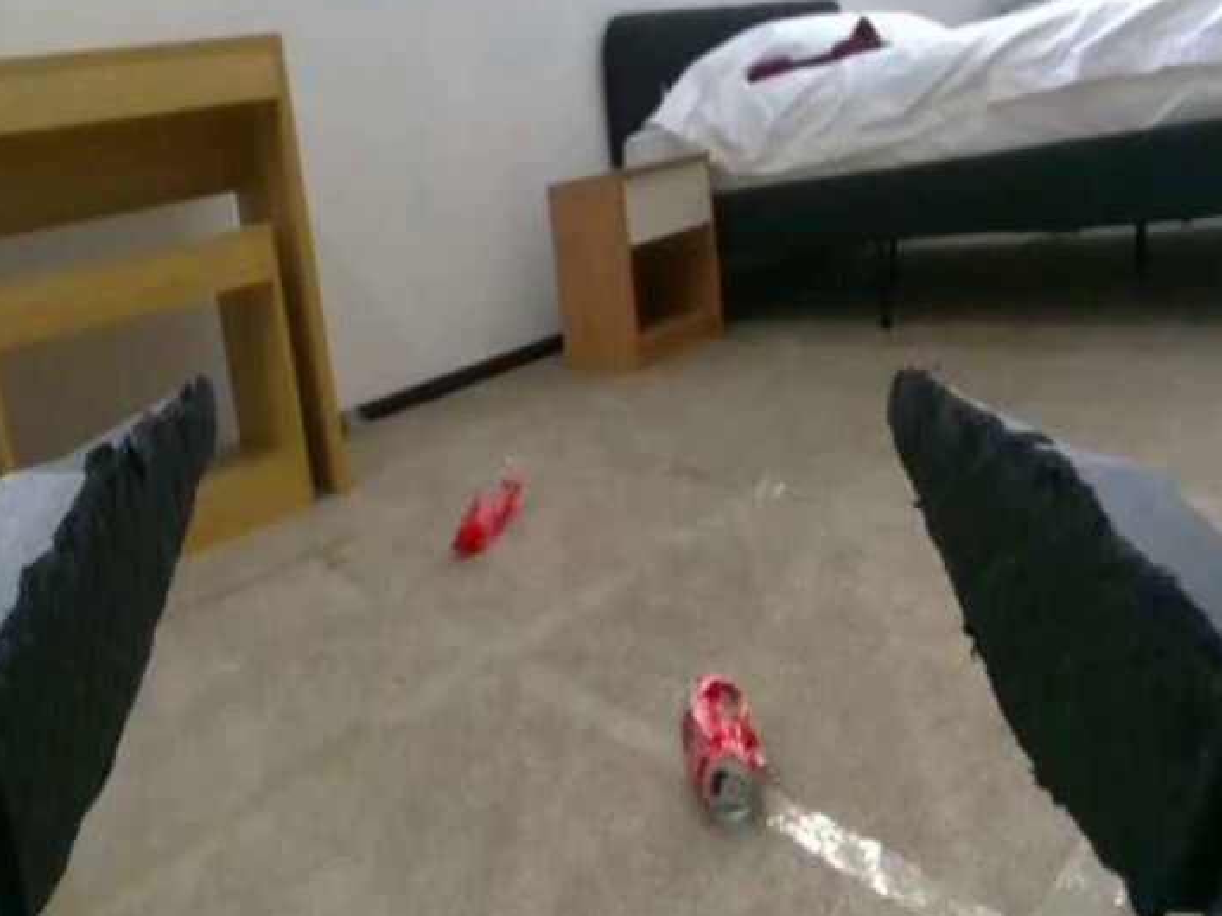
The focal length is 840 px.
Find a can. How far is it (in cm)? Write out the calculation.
Position in the image: (719, 747)
Edge pixels: (684, 753), (759, 740)
Apparent size = √((759 - 684)² + (753 - 740)²) = 76 px
True size ≈ 7.1 cm
Depth = focal length · true size / apparent size = 840 · 7.1 / 76 = 78.5 cm
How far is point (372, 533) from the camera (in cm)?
167.0
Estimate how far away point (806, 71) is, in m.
2.451
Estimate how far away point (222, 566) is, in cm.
167.9
